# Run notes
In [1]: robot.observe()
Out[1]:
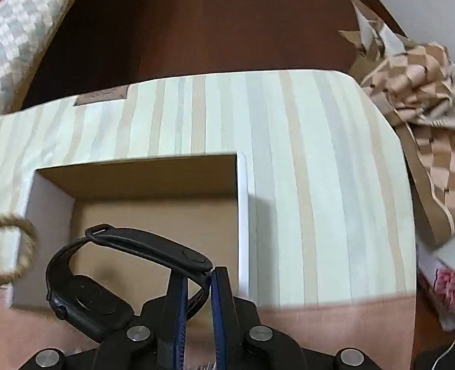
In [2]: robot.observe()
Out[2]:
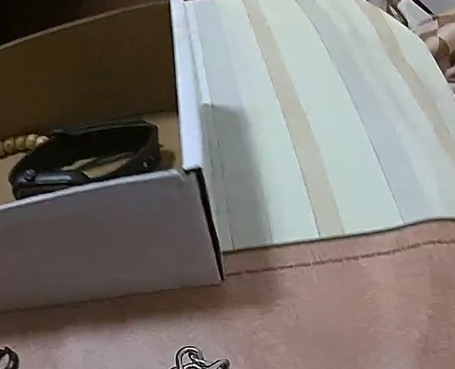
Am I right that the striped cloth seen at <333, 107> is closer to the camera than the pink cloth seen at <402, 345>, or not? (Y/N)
N
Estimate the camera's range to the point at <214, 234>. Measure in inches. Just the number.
5.8
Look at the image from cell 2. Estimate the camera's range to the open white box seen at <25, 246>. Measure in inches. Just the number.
5.3
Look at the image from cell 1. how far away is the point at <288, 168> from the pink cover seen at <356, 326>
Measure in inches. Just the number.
5.9
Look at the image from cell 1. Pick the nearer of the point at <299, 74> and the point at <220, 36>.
point at <299, 74>
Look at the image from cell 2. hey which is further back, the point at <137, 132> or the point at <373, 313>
point at <137, 132>
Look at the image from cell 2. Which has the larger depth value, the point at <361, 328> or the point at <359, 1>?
point at <359, 1>
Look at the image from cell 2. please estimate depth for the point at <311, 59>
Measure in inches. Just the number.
10.3
